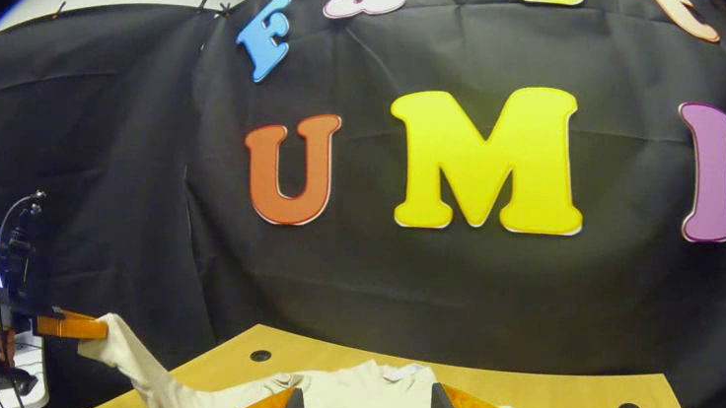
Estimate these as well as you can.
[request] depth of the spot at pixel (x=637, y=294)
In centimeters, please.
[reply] Depth: 40.2 centimeters.
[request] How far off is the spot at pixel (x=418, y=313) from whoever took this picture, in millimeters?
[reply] 624 millimeters.
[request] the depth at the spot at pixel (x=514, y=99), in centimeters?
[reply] The depth is 51.7 centimeters.
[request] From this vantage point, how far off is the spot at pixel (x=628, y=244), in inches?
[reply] About 16.4 inches.
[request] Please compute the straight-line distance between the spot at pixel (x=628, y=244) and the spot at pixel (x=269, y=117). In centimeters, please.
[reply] Approximately 88.6 centimeters.
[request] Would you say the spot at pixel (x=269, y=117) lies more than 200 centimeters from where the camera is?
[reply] Nope.
